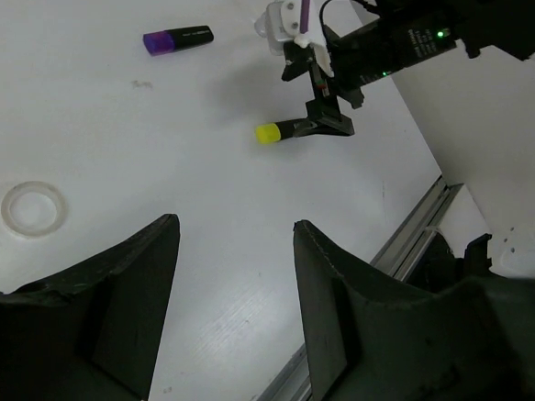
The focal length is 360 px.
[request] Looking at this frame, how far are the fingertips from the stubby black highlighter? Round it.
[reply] I'd put it at 15 in.
